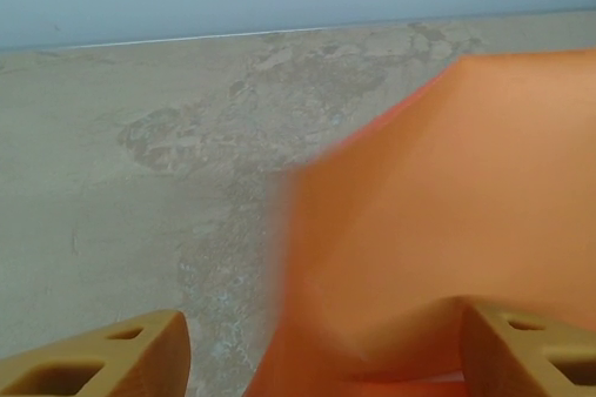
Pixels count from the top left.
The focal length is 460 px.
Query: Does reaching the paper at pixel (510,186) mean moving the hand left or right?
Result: To grasp the paper at pixel (510,186), the jaws have to slide right.
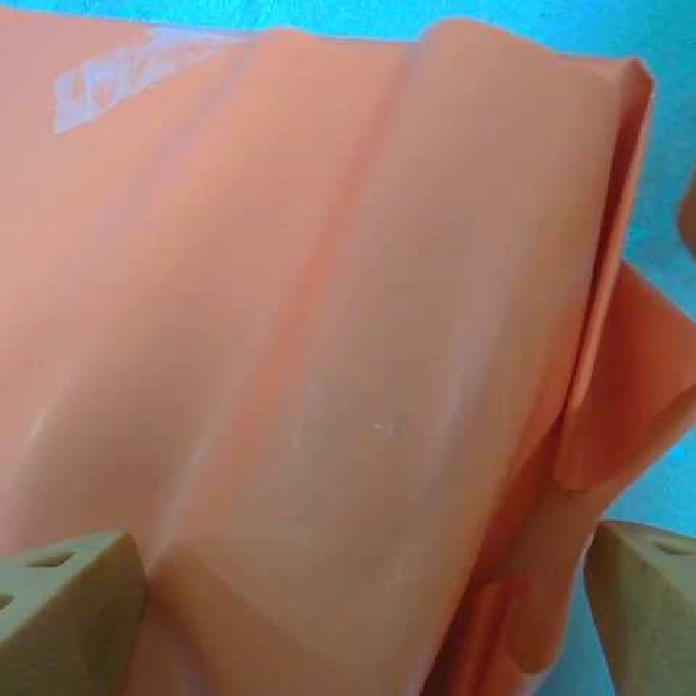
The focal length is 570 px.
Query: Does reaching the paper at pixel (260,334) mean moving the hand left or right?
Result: To grasp the paper at pixel (260,334), the jaws have to slide left.
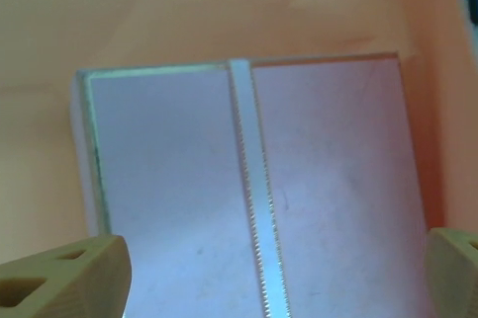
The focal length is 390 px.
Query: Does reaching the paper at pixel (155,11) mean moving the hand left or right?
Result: To grasp the paper at pixel (155,11), the jaws have to slide left.
